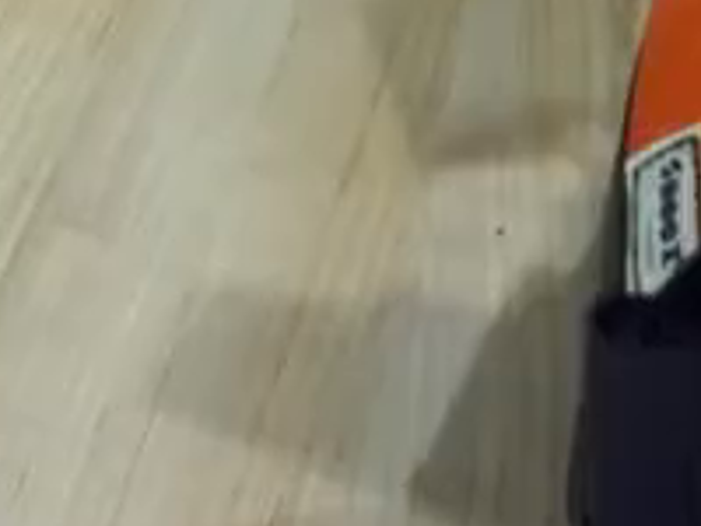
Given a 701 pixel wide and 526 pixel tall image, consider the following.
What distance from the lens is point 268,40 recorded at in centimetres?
33.5

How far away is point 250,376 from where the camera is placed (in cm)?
28.2

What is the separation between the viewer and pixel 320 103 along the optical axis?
0.32 meters

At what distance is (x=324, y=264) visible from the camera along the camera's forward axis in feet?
0.96

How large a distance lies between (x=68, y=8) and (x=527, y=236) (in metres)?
0.14

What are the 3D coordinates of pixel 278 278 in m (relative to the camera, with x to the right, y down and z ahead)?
(-0.015, 0.003, 0.294)

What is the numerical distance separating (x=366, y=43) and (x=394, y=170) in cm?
4.3

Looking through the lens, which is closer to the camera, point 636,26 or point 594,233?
point 594,233

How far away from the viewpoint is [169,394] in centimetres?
28.3

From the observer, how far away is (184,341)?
290mm

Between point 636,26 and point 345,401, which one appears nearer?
point 345,401

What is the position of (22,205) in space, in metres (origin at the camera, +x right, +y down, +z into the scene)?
(-0.076, -0.014, 0.318)

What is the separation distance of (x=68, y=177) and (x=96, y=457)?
0.08 metres

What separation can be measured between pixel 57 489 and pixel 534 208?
0.12 metres

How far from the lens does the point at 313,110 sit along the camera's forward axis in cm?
32.0

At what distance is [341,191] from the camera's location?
30.5cm

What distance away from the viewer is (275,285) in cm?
29.4

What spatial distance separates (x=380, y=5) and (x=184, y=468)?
0.434 feet

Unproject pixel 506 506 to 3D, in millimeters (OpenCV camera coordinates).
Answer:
(31, 48, 256)

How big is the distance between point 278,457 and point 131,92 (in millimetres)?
111
